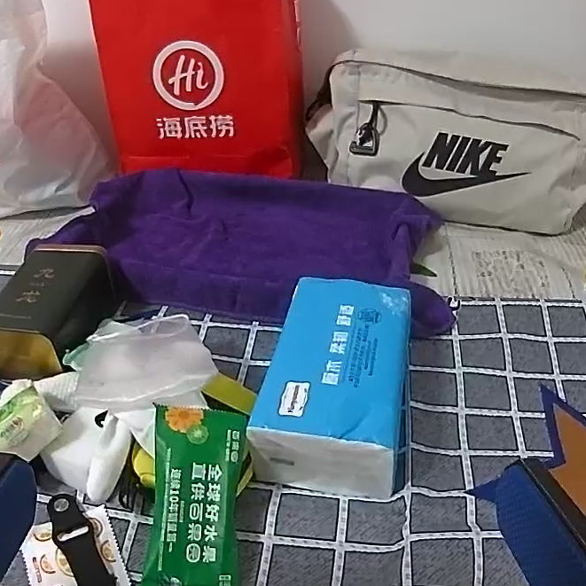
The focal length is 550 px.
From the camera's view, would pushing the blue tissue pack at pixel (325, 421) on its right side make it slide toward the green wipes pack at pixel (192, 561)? yes
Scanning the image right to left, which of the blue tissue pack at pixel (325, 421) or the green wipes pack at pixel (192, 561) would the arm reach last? the green wipes pack
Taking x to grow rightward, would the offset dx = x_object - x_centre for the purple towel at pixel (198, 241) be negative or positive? negative
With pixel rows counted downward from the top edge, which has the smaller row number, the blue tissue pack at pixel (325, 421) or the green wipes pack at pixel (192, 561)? the blue tissue pack
